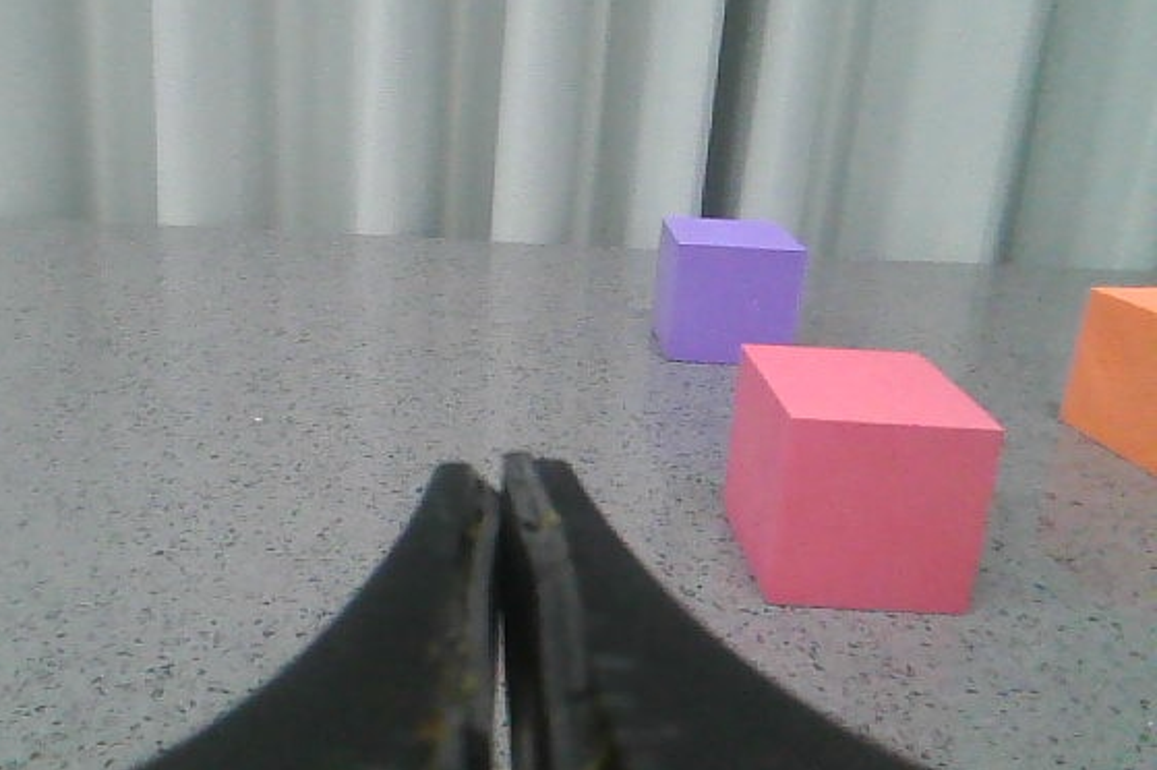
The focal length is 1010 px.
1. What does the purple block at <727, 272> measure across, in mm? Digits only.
68
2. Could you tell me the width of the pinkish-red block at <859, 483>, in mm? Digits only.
81
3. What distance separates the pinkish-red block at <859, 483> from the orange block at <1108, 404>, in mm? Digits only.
207
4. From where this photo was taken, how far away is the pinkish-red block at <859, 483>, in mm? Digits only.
290
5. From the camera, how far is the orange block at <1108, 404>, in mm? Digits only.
429
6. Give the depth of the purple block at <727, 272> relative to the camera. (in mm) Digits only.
485
